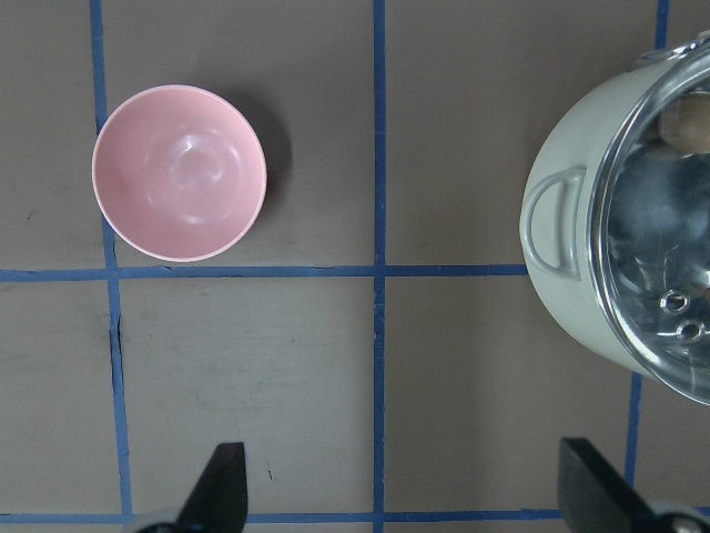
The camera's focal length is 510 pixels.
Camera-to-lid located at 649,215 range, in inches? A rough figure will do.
The camera is 16 inches from the lid located at 649,215.
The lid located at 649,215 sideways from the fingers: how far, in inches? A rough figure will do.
Roughly 9 inches to the right.
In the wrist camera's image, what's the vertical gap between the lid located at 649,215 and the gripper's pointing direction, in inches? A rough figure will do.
Should be 3 inches up.
